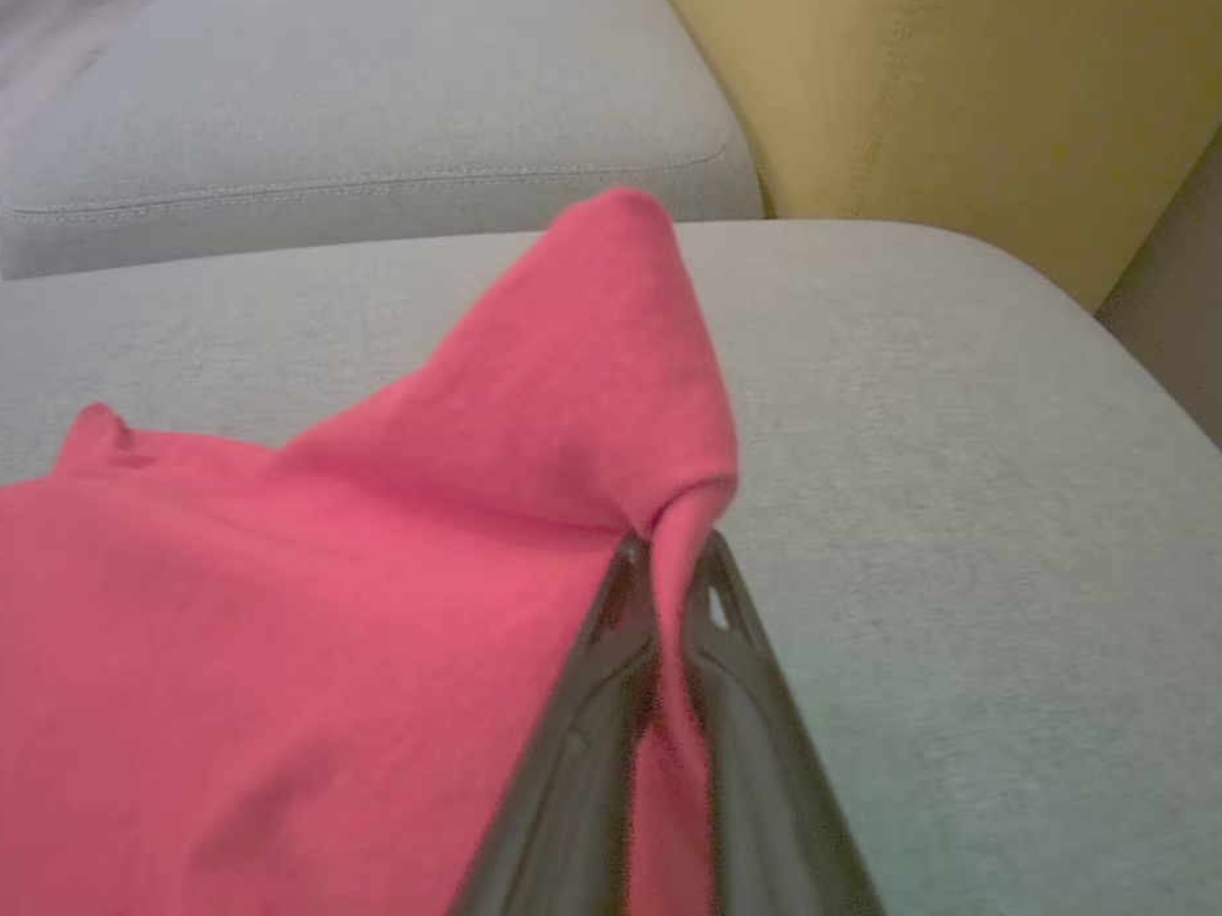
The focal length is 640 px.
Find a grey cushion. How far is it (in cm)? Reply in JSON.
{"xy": [311, 110], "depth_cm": 43.4}
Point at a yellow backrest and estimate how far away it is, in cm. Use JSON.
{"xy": [991, 107], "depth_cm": 41.0}
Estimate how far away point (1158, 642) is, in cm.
19.9
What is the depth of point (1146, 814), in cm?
16.5
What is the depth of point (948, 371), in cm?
27.1
